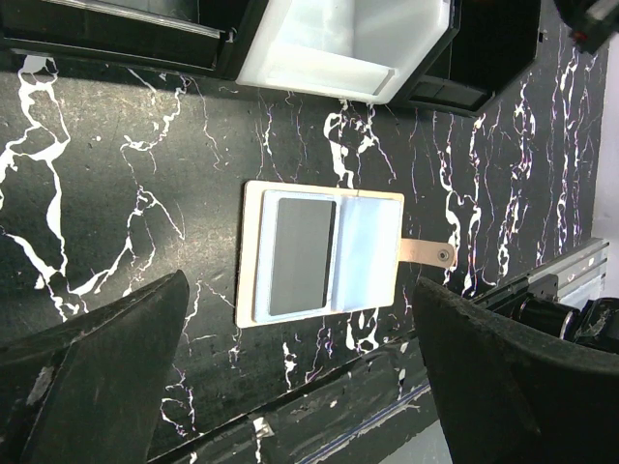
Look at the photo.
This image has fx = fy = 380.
### How much more must the gripper move forward for its fingers to be level with the dark grey card at column 300, row 256, in millimeters? Format: JSON
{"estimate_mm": 87}

### Which side of the fingers is the tan card holder at column 250, row 253 on, and how far over, in millimeters? Format: JSON Use signs: + is right.
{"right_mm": -35}

### Depth to the tan card holder at column 250, row 253, please. (Unit: millimeters) Format: JSON
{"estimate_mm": 262}

